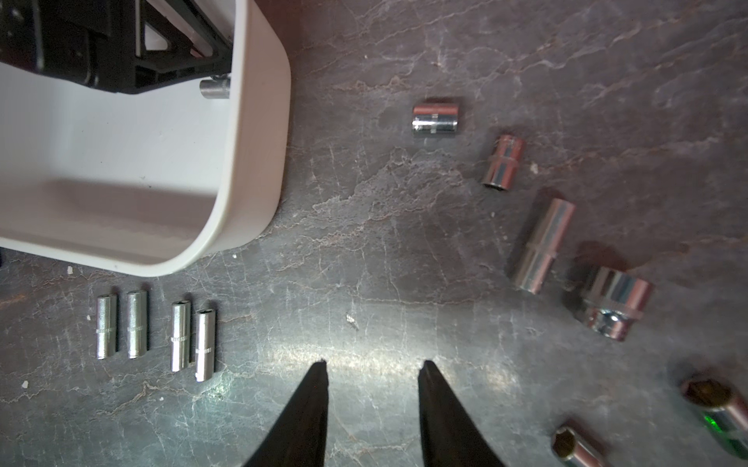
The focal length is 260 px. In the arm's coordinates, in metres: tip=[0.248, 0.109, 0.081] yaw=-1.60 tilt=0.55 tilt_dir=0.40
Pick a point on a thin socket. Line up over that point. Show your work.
Thin socket: pixel (541, 248)
Spot straight below the gripper: (398, 319)
Error right in the image ~ 0.077 m
Error up in the image ~ 0.043 m
Image right, in the arm's axes = (cos(yaw), sin(yaw)) = (cos(-1.60), sin(-1.60)) = (-0.029, -1.000)
Image up, in the arm's axes = (-sin(yaw), cos(yaw)) = (1.000, -0.029)
Move = error right * image right + error up * image up = 0.077 * (-0.029, -1.000) + 0.043 * (1.000, -0.029) = (0.041, -0.078) m
New position = tip + move = (0.248, 0.109) + (0.041, -0.078) = (0.289, 0.031) m
Distance to move = sqrt(0.041**2 + (-0.078)**2) = 0.088 m
Lined up already (within 0.02 m)? 0.088 >= 0.02, so no
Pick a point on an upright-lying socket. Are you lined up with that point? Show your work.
Upright-lying socket: pixel (105, 300)
Spot straight below the gripper: (398, 319)
Error right in the image ~ -0.233 m
Error up in the image ~ -0.002 m
Image right, in the arm's axes = (cos(yaw), sin(yaw)) = (cos(-1.60), sin(-1.60)) = (-0.029, -1.000)
Image up, in the arm's axes = (-sin(yaw), cos(yaw)) = (1.000, -0.029)
Move = error right * image right + error up * image up = -0.233 * (-0.029, -1.000) + (-0.002) * (1.000, -0.029) = (0.005, 0.233) m
New position = tip + move = (0.248, 0.109) + (0.005, 0.233) = (0.253, 0.342) m
Distance to move = sqrt(0.005**2 + 0.233**2) = 0.233 m
Lined up (within 0.02 m)? 0.233 >= 0.02, so no
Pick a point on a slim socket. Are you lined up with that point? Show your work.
Slim socket: pixel (180, 307)
Spot straight below the gripper: (398, 319)
Error right in the image ~ -0.160 m
Error up in the image ~ -0.002 m
Image right, in the arm's axes = (cos(yaw), sin(yaw)) = (cos(-1.60), sin(-1.60)) = (-0.029, -1.000)
Image up, in the arm's axes = (-sin(yaw), cos(yaw)) = (1.000, -0.029)
Move = error right * image right + error up * image up = -0.160 * (-0.029, -1.000) + (-0.002) * (1.000, -0.029) = (0.003, 0.160) m
New position = tip + move = (0.248, 0.109) + (0.003, 0.160) = (0.251, 0.269) m
Distance to move = sqrt(0.003**2 + 0.160**2) = 0.160 m
Lined up (within 0.02 m)? 0.160 >= 0.02, so no
